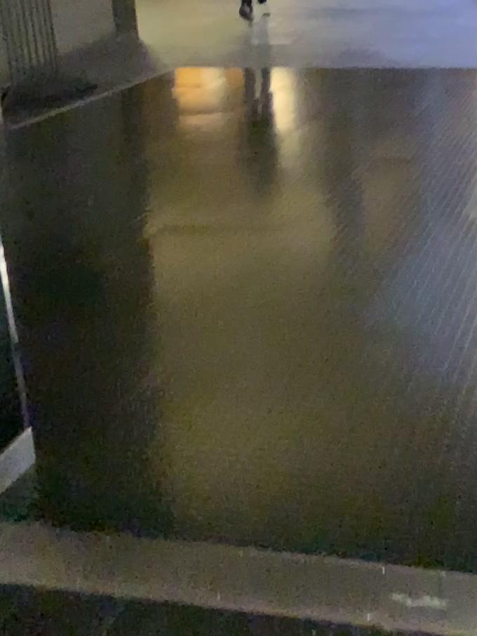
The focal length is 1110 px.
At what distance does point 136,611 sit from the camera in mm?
2067

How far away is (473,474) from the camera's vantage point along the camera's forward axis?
244 centimetres

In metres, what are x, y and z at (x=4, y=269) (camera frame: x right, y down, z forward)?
(-0.52, -0.11, 2.53)

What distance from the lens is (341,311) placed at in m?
3.31

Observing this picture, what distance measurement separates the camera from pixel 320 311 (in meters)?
3.32

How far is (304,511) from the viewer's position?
236 centimetres

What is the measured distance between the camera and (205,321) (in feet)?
10.9

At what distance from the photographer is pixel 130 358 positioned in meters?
3.16

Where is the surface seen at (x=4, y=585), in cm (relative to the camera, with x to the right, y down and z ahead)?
(-44, 50, 217)

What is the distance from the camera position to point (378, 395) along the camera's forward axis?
2.83m

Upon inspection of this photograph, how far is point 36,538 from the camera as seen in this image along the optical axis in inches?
90.8

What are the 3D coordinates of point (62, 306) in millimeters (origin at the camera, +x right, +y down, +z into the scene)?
(-489, -35, 3166)
